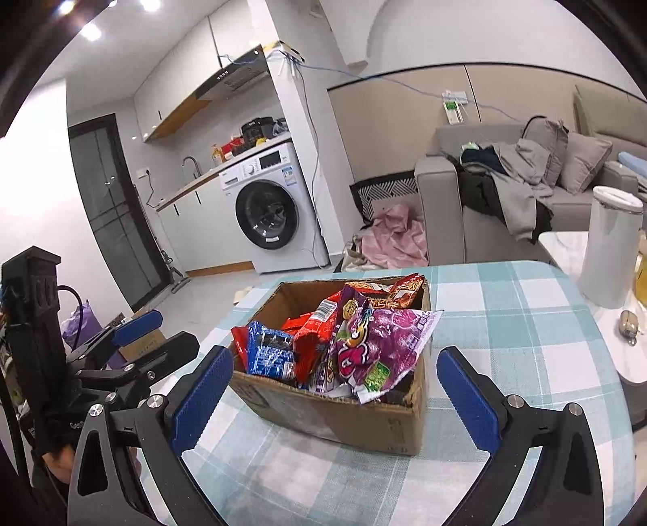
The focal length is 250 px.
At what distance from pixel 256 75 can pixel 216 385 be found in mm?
2422

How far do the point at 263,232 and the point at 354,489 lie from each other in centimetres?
184.2

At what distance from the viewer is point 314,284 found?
34.1cm

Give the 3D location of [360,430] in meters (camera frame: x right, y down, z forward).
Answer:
(0.021, 0.128, 0.184)

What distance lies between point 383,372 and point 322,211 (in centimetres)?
160.4

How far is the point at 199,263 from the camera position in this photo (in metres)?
2.447

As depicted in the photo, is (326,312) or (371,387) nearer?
(371,387)

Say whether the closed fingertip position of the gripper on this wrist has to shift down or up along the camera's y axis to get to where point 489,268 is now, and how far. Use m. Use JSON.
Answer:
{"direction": "up", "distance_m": 0.059}

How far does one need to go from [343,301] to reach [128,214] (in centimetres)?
296.8

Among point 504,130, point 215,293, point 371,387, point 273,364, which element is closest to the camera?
point 371,387

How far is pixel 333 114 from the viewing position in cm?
168.2

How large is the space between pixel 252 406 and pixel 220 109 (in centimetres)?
268.5

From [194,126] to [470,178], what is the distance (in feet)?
9.039

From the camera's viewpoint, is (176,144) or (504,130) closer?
(504,130)

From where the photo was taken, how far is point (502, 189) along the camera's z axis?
923 mm

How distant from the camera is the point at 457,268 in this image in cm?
46.4

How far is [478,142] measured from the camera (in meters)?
1.327

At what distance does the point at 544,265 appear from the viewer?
0.372 metres

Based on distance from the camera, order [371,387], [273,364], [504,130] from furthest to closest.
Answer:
[504,130] → [273,364] → [371,387]

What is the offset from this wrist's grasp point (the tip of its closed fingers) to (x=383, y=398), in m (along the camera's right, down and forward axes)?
(0.035, 0.051, 0.038)

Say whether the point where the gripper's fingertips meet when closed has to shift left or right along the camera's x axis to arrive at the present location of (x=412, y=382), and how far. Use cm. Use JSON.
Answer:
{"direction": "right", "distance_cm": 5.5}

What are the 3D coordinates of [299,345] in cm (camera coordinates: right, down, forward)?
(-3.2, 5.9, 21.6)

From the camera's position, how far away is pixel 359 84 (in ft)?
4.913

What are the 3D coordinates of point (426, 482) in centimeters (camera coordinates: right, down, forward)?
(8.7, 19.5, 16.7)

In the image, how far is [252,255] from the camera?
209.6 cm

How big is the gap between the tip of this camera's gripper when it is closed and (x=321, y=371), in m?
0.088

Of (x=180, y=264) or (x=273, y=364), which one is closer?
(x=273, y=364)
